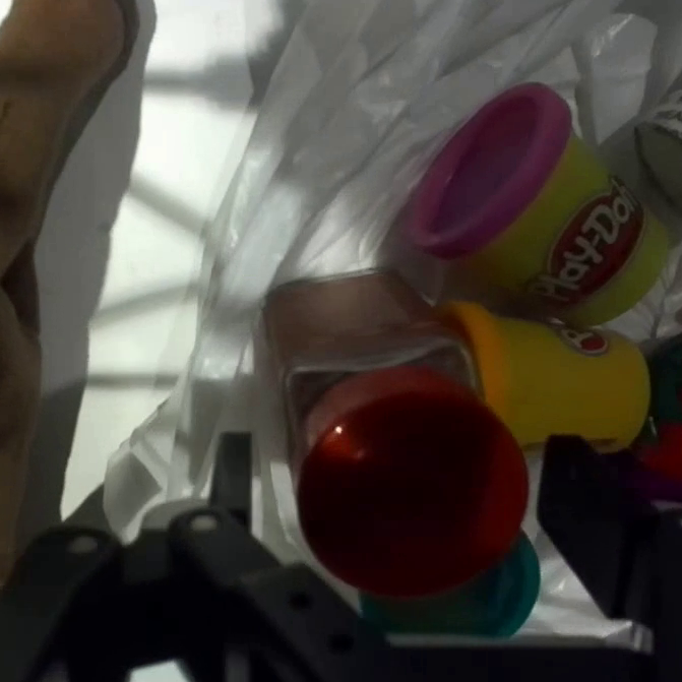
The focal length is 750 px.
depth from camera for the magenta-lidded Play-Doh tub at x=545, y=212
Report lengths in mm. 183
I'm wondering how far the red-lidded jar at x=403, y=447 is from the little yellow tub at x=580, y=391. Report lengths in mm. 86
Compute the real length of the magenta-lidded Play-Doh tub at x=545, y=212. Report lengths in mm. 68
